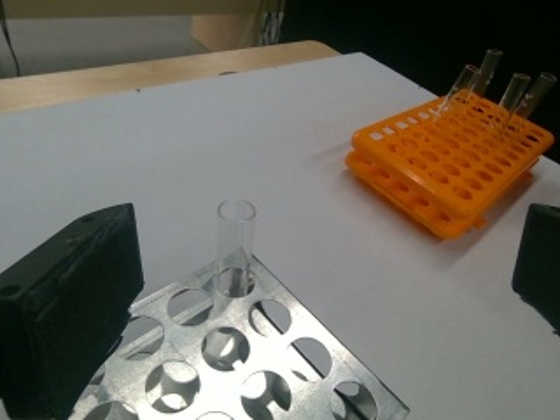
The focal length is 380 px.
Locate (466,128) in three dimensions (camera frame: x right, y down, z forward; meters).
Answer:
(0.196, -0.086, 0.395)

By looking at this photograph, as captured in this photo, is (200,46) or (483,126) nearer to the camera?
(483,126)

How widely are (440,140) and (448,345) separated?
196mm

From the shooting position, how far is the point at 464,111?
1.392ft

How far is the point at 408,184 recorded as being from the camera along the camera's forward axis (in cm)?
31.7

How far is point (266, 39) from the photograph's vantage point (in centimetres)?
169.8

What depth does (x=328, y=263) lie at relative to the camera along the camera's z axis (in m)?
0.290

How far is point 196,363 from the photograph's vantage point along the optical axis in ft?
0.466

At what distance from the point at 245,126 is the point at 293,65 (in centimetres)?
19.2

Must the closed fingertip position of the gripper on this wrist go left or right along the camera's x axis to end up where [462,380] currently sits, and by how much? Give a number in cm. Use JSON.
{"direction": "right", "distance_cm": 10.6}

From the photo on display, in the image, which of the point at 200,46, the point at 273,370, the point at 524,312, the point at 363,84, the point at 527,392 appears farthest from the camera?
the point at 200,46

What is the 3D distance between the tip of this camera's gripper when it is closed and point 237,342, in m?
0.066

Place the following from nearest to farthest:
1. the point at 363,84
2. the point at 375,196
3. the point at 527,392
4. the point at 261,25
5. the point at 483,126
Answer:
the point at 527,392 < the point at 375,196 < the point at 483,126 < the point at 363,84 < the point at 261,25

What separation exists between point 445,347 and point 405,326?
0.096 ft

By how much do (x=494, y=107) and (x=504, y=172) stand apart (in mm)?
151

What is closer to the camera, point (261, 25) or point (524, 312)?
point (524, 312)

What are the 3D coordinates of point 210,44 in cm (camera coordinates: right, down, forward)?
(-38.0, -91.4, 210.0)

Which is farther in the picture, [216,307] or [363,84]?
[363,84]

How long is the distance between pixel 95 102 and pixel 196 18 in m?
2.017

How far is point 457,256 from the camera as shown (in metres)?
0.323

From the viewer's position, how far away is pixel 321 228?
1.038 ft

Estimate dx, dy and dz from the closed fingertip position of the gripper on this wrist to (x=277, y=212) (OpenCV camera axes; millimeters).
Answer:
(-14, -5, 207)

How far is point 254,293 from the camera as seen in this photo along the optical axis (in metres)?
0.171

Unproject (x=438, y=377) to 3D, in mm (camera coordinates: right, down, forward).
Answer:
(101, 106, 239)

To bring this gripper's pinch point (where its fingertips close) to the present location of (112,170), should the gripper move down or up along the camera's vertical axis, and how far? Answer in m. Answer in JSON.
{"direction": "up", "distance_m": 0.040}

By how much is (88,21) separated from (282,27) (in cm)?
124.9

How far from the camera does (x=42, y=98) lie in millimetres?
406
